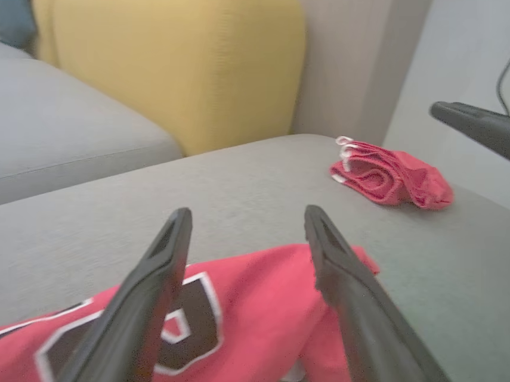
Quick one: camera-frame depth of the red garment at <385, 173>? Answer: ~0.401 m
